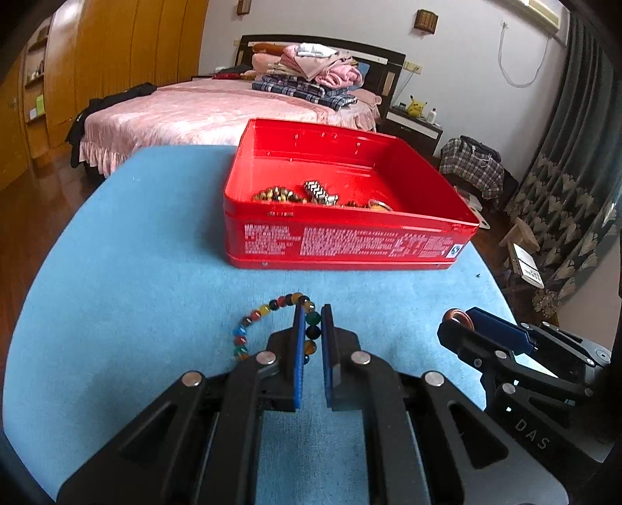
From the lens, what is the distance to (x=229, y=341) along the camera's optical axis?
15.0 centimetres

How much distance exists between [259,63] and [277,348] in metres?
1.946

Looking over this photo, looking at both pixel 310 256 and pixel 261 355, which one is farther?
pixel 310 256

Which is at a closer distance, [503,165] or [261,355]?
[261,355]

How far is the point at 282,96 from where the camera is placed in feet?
3.512

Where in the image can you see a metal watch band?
(319, 192)

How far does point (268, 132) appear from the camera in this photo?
1.039 ft

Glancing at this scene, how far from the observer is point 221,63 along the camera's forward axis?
225.3 centimetres

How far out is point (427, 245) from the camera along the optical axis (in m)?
0.207

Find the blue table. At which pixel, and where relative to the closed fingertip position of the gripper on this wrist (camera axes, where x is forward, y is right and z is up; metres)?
(136, 272), offset (0.037, -0.154, 0.020)

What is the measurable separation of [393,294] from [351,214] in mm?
87

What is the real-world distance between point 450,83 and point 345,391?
2.476 metres

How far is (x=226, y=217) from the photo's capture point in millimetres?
162

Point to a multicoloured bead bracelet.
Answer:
(272, 307)

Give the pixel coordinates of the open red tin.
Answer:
[342,241]

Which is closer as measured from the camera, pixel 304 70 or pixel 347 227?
pixel 347 227

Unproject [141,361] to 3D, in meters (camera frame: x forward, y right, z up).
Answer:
(0.121, -0.118, -0.073)

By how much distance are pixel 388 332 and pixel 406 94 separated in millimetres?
2371

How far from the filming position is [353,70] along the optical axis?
106.0cm

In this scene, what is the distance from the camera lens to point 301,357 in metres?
0.083

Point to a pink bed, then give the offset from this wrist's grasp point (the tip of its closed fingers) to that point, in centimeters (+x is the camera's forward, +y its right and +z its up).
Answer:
[218, 113], offset (55.7, -33.2, 53.5)

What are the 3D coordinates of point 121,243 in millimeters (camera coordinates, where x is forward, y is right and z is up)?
(185, -193, 12)
